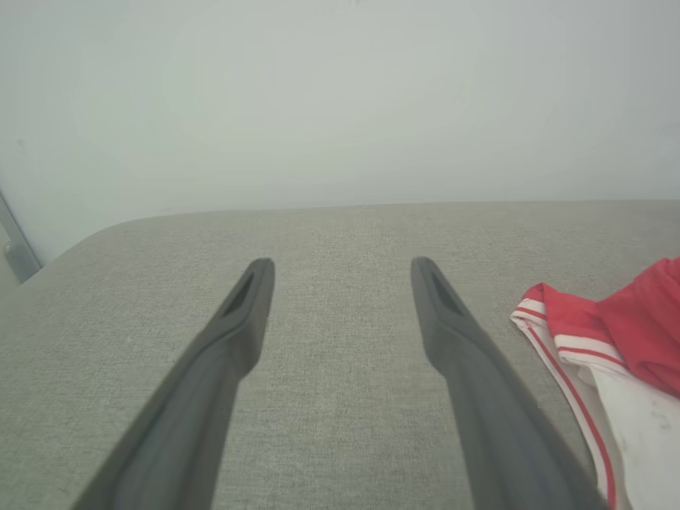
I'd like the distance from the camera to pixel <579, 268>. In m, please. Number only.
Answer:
0.310
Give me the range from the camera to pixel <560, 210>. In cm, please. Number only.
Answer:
42.6
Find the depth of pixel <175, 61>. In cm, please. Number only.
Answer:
55.1
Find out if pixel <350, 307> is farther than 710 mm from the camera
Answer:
No
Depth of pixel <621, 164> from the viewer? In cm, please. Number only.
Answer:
59.1
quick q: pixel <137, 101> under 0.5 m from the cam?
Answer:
No
